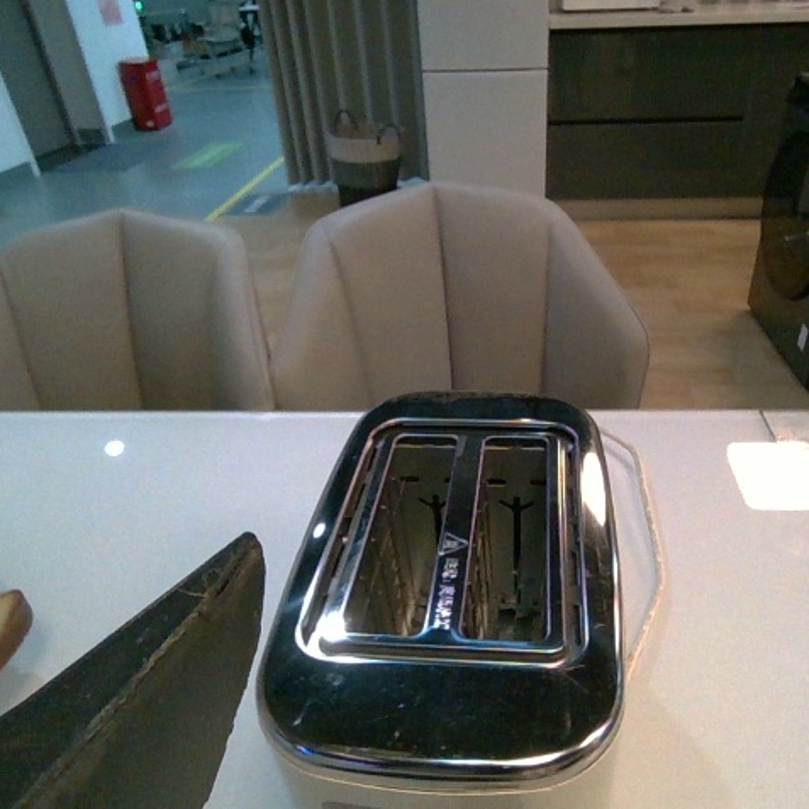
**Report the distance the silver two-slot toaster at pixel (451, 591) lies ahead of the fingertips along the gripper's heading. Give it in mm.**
Only counting the approach direction, the silver two-slot toaster at pixel (451, 591) is forward of the fingertip plane by 146 mm.

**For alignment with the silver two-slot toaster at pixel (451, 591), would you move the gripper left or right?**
Horizontally, the silver two-slot toaster at pixel (451, 591) is offset from the gripper to the left.

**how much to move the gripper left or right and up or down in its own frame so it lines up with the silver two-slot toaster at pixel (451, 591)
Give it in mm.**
To line the gripper up with the silver two-slot toaster at pixel (451, 591) in its own frame, it should move 23 mm left and 152 mm down.

